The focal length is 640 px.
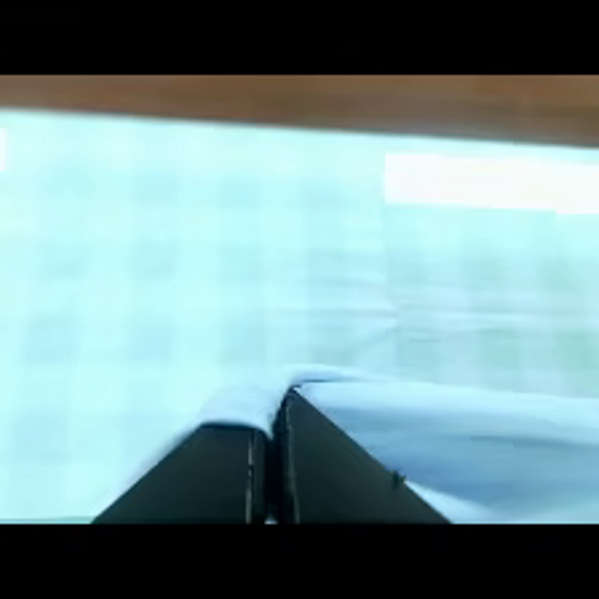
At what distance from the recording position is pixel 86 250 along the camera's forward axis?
0.539 m

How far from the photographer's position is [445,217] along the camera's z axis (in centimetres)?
60.9

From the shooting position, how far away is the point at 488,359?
55.9 cm

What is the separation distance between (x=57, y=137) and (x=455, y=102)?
15.62 inches

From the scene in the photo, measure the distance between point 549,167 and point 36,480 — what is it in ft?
1.825

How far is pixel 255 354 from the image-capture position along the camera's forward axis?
52.9 cm

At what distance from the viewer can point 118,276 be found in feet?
1.755

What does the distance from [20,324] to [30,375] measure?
4.3 centimetres

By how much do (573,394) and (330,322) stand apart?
0.725ft

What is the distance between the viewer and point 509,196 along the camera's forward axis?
0.630 m

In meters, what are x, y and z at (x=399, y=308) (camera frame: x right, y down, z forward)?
(0.106, -0.001, 0.565)

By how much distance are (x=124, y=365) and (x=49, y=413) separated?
0.066 metres

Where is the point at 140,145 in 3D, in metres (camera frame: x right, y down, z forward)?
(-0.127, -0.150, 0.587)

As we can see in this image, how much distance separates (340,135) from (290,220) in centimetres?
11.4

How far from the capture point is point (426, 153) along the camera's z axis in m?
0.637

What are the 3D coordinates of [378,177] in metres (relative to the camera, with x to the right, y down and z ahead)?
(0.095, -0.127, 0.617)

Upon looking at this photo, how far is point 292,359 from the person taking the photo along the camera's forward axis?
0.532m

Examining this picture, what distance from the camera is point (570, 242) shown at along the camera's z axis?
2.028 feet
